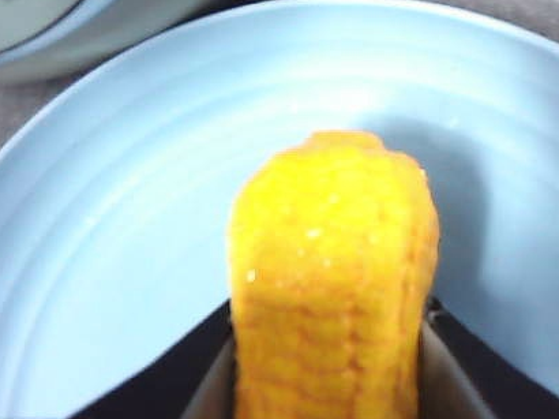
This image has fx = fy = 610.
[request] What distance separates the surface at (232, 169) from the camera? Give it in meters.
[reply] ~0.158 m
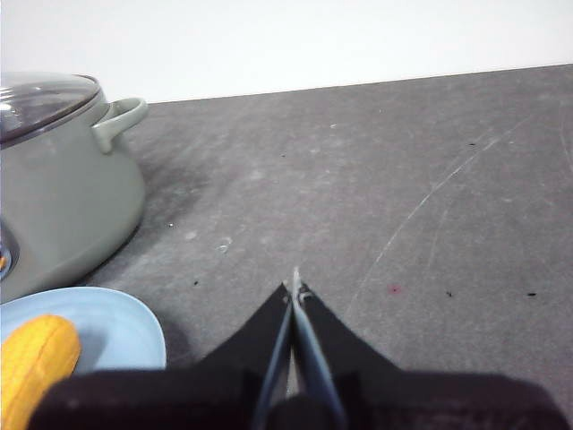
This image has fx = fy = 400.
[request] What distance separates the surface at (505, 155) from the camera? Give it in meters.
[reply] ~0.439 m
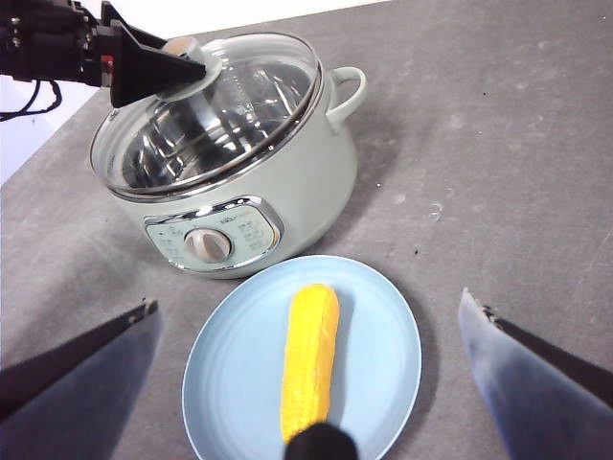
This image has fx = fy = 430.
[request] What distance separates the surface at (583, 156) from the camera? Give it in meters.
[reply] ~0.416 m
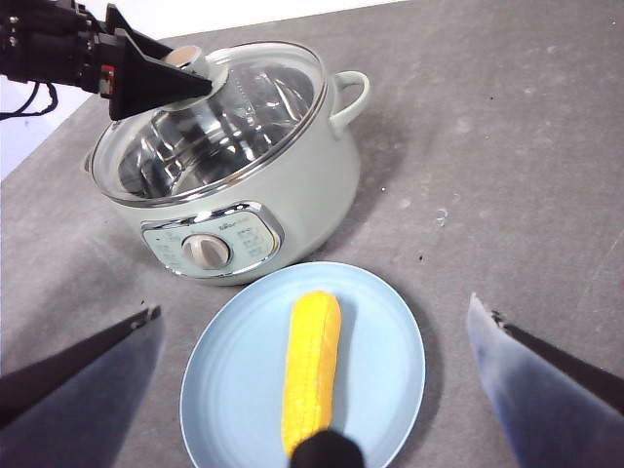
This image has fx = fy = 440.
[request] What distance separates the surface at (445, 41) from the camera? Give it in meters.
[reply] ~0.635 m
